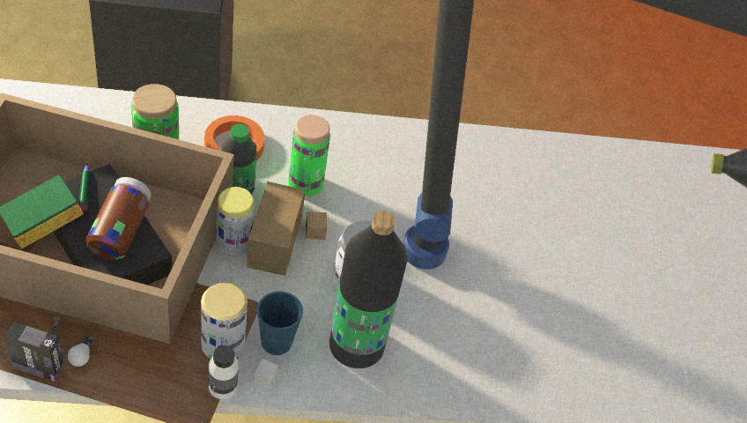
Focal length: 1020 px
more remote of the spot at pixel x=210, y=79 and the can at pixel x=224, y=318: The spot at pixel x=210, y=79
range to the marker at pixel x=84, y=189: 1.6 metres
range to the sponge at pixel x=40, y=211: 1.6 metres
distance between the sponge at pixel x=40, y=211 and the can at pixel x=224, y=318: 0.4 metres
